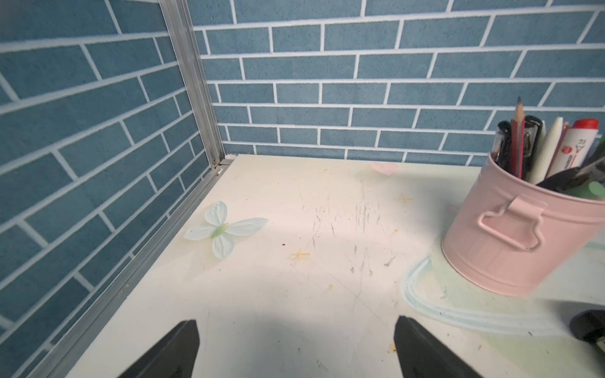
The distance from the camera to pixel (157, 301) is 9.1 inches.
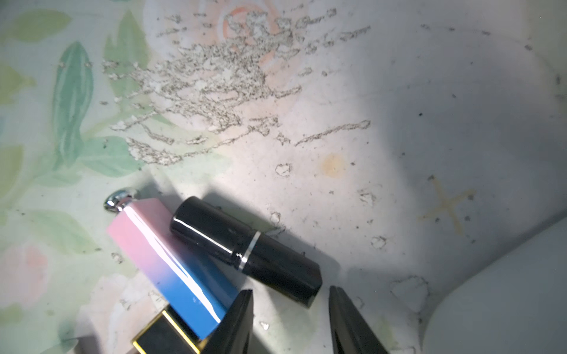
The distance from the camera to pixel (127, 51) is 4.3 inches.
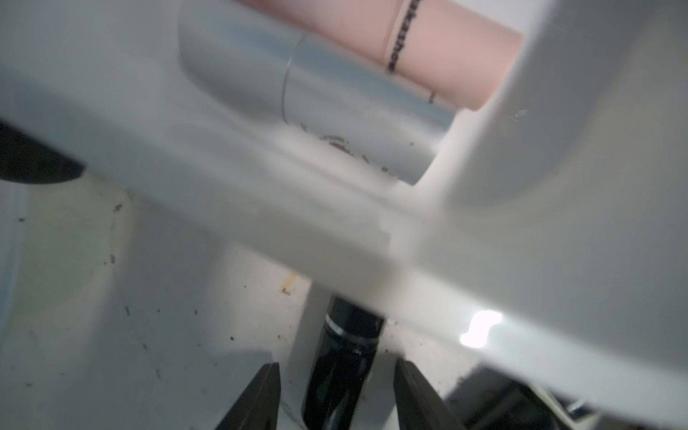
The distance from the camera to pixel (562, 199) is 3.1 inches.
